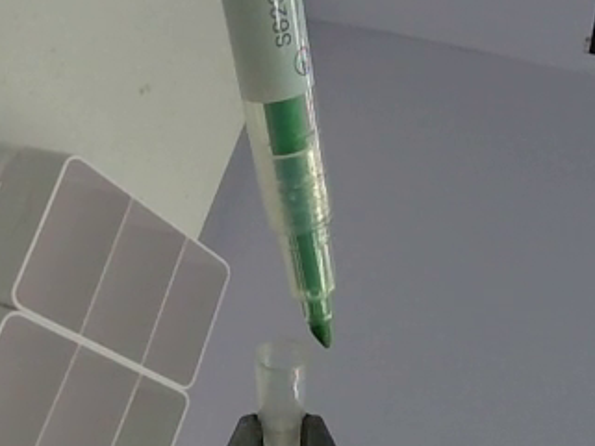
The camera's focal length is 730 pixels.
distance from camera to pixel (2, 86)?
Around 18.0in.

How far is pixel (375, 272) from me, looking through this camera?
Around 32.7in.

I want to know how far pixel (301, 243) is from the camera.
Around 4.3in.

